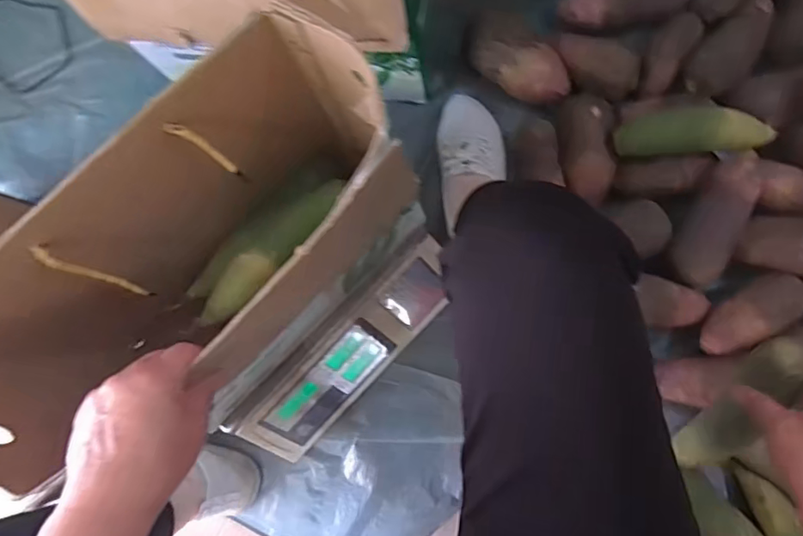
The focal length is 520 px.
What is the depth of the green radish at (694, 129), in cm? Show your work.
Edges: (612, 144), (776, 133)
Real size ≈ 20.5 cm
Size in the image = √((776 - 612)² + (144 - 133)²) = 164 px
Distance = focal length × real size / size in the image = 520 × 20.5 / 164 = 65.0 cm
